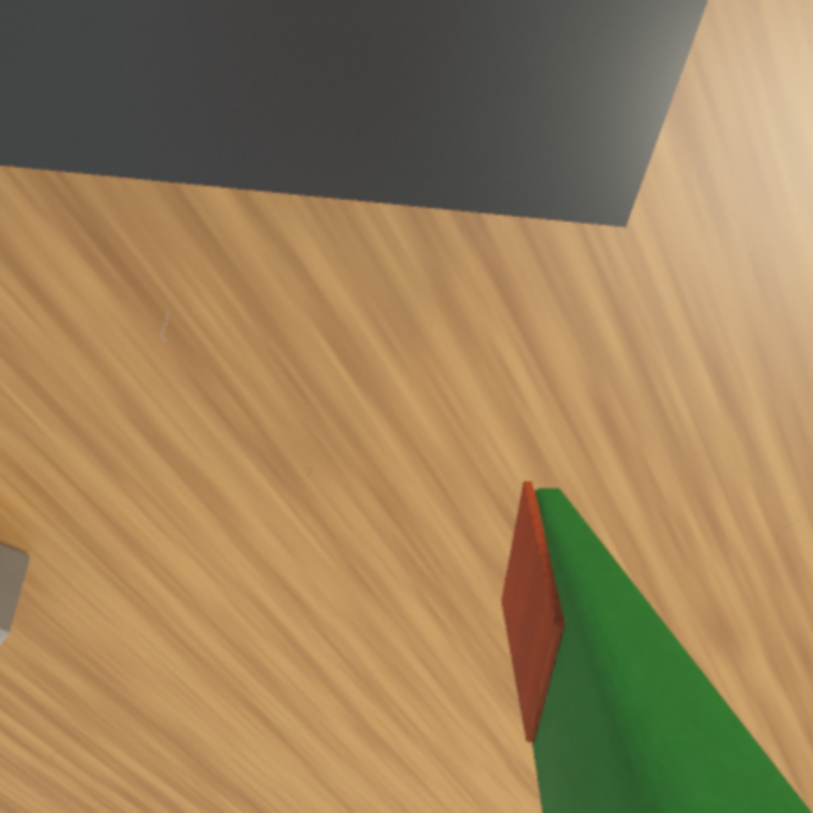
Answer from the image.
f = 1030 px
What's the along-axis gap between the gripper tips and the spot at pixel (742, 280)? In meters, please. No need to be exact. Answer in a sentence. Along the gripper's pointing direction, the spot at pixel (742, 280) lies ahead of the fingertips by 0.16 m.
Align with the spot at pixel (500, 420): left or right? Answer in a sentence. Aligning the TCP with the spot at pixel (500, 420) requires a shift to the right.
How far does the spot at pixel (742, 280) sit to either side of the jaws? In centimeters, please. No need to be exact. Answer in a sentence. Relative to the jaws, the side-to-side position of the spot at pixel (742, 280) is 13 cm to the right.
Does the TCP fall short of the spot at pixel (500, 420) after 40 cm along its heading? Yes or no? no
